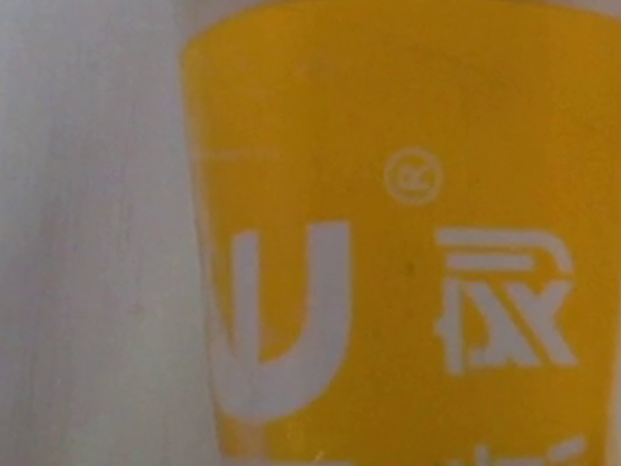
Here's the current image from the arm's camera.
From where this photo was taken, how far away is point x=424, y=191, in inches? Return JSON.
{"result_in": 2.1}

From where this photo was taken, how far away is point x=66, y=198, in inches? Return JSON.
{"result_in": 5.5}

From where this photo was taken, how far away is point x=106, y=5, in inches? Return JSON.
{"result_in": 5.9}

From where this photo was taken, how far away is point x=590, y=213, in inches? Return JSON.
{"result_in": 2.2}

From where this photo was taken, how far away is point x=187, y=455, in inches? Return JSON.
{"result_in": 5.0}

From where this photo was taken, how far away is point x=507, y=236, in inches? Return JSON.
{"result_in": 2.1}

